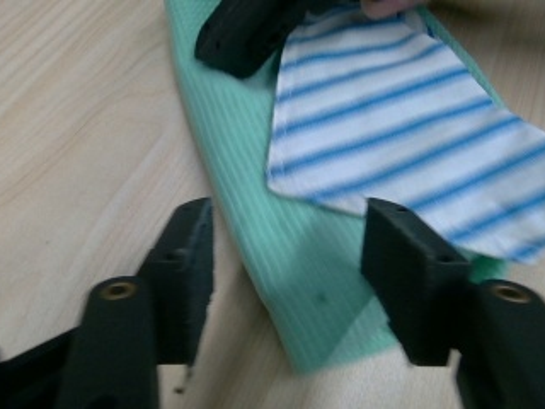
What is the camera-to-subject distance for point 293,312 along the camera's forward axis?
0.106 metres

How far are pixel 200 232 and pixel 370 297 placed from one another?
2.00 inches

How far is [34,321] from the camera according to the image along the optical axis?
119mm

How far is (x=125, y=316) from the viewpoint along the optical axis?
59mm

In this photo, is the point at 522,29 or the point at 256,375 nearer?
the point at 256,375

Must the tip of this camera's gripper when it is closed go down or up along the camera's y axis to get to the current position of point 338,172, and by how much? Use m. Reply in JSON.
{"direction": "up", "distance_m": 0.020}

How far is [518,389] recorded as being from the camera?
5.0 cm

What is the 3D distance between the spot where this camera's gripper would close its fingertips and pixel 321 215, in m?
0.020

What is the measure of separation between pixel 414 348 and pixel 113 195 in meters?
0.115

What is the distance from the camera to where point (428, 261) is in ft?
0.230

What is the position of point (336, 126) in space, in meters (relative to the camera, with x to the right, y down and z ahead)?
(0.027, -0.033, 0.157)

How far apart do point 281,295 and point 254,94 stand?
86mm

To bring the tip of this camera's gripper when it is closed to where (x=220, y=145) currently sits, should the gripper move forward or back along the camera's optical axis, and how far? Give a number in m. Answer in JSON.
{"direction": "forward", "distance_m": 0.030}

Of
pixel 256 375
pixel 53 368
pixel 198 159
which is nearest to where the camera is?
pixel 53 368

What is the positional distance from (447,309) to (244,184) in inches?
3.20

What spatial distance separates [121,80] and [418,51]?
0.139 m

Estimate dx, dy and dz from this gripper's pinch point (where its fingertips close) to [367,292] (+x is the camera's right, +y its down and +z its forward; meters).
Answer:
(0.021, 0.017, -0.010)

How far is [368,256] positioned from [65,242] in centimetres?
10.5

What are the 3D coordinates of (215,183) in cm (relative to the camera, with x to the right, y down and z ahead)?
(-2.2, -0.8, 14.1)

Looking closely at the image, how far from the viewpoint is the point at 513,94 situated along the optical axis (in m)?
0.190

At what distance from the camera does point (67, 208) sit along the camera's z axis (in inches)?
5.31

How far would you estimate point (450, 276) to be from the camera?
69mm

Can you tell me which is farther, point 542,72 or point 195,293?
point 542,72

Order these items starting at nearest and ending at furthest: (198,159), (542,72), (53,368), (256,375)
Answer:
(53,368) → (256,375) → (198,159) → (542,72)

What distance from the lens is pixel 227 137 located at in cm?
14.5

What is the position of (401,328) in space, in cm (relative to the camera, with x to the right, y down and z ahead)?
(2.7, 2.6, 8.0)

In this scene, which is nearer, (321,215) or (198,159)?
(321,215)
